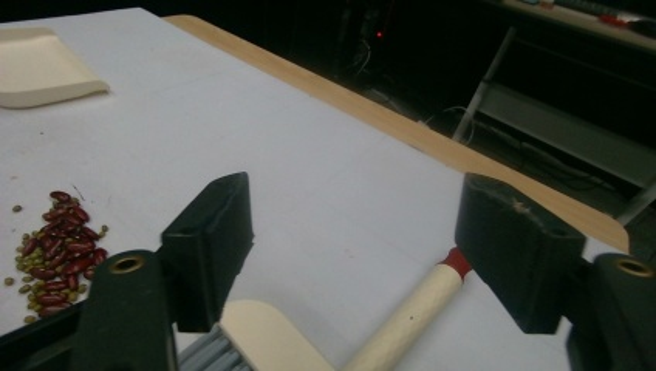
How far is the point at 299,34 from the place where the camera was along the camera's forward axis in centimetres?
154.4

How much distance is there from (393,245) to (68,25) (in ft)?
1.830

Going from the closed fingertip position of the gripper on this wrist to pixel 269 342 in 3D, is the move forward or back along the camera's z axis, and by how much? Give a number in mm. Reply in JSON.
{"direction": "forward", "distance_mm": 74}

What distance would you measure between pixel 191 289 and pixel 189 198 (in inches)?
9.03

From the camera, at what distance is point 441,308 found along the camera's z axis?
0.791ft

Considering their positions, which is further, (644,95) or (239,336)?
(644,95)

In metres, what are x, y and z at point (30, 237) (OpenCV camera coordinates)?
(-0.204, 0.036, 0.229)

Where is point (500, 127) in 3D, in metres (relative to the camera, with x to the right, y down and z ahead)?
(0.828, -0.276, 1.601)

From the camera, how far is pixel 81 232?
235mm

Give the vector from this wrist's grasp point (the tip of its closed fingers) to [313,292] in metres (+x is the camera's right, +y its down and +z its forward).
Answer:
(-0.019, 0.069, 0.124)

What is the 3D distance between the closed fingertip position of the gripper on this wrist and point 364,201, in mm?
206

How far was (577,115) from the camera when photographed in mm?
1355

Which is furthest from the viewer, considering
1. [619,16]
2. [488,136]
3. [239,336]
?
[488,136]

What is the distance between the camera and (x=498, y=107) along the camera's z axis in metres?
1.507

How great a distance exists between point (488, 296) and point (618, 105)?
1.461m

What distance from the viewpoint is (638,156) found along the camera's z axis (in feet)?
4.304

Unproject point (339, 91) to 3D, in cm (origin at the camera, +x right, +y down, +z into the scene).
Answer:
(1.9, -14.3, 51.7)

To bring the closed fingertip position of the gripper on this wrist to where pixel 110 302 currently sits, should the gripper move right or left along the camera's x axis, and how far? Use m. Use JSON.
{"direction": "left", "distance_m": 0.045}

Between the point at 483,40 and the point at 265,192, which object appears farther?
the point at 483,40

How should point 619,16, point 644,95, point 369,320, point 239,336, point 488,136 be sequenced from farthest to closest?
point 488,136
point 644,95
point 619,16
point 369,320
point 239,336

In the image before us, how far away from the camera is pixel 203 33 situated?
0.605 metres

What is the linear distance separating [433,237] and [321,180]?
0.384ft

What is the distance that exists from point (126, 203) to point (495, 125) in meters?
1.682

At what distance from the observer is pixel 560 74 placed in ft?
4.334

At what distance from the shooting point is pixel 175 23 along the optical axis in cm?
60.9

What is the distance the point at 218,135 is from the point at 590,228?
41.8 cm
